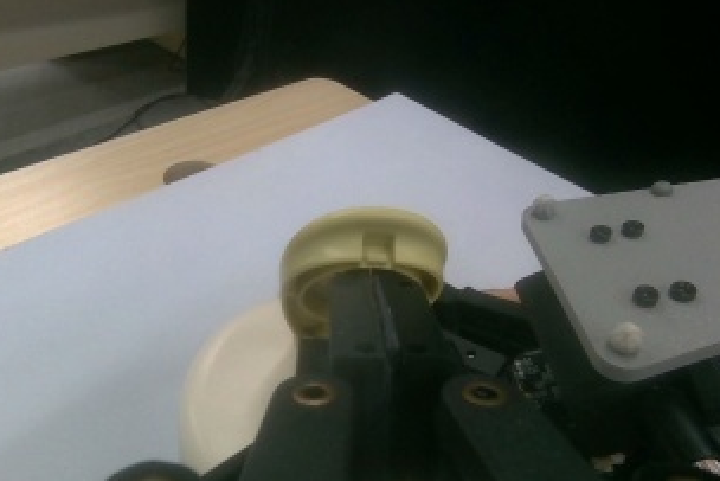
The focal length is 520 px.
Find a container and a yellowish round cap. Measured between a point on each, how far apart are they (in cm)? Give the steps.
Container: at (226, 387), depth ≈ 12.6 cm
Yellowish round cap: at (363, 242), depth ≈ 11.0 cm
Offset in the image plane ≈ 4.7 cm
Depth offset = 12.6 − 11.0 = 1.6 cm
Distance = √(offset in the image plane² + depth offset²) = √(4.7² + 1.6²) = 5.0 cm
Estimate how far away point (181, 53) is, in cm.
188.3
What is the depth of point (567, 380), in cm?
11.1
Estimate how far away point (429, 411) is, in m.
0.08
